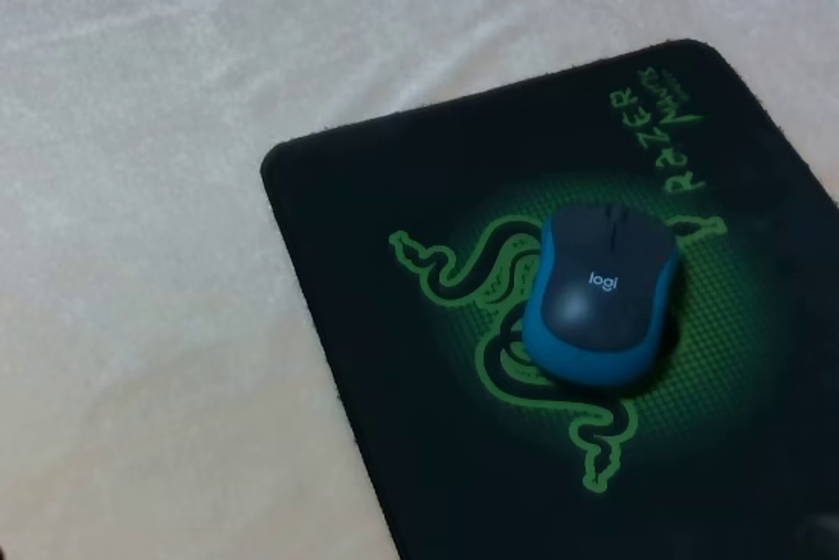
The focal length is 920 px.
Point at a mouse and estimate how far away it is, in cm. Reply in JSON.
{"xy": [592, 321], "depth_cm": 36.6}
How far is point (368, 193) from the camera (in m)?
0.444
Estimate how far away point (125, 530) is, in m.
0.363
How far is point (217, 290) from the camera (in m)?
0.420
